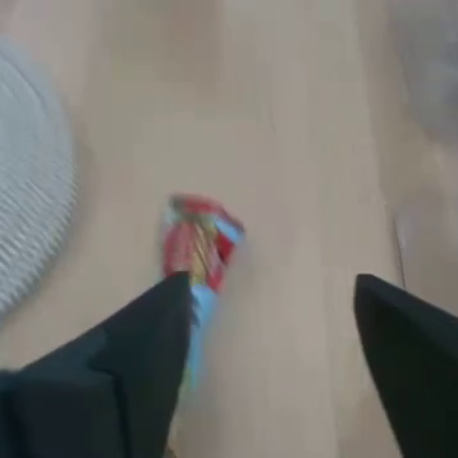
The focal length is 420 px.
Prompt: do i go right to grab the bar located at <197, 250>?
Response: nope

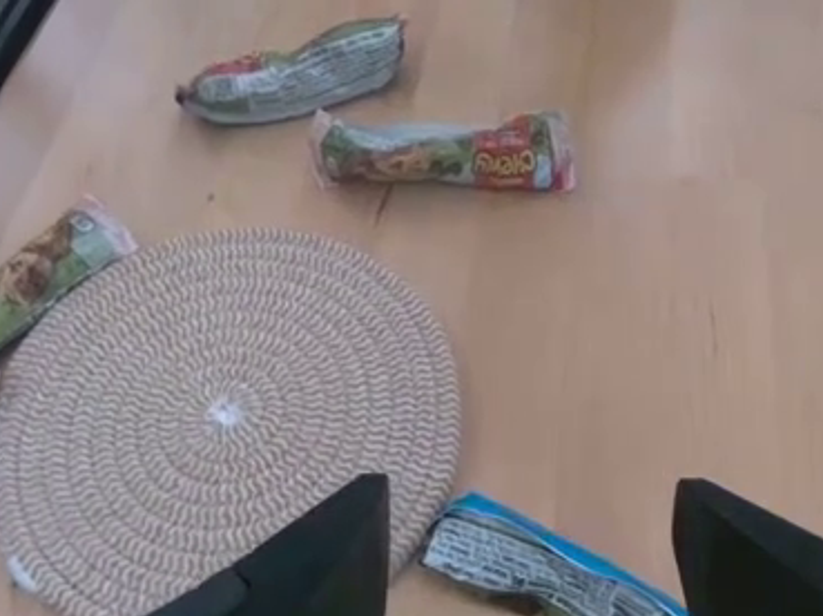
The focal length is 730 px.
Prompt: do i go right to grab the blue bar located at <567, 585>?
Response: yep

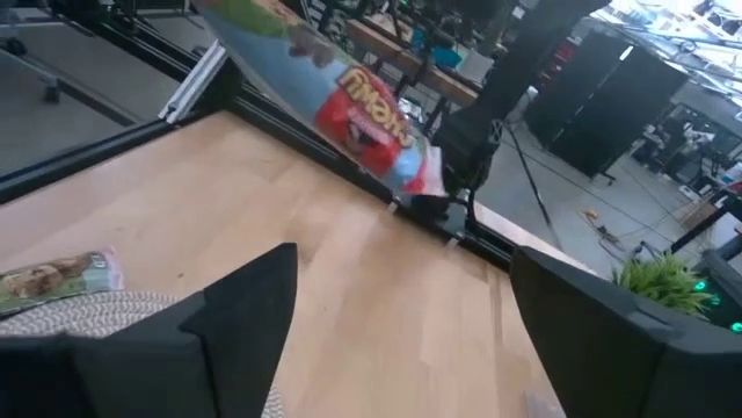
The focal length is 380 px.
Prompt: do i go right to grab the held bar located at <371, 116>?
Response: nope

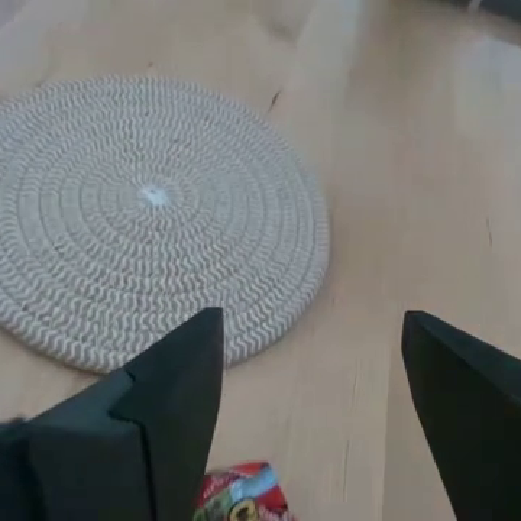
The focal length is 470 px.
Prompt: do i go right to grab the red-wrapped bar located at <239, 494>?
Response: nope

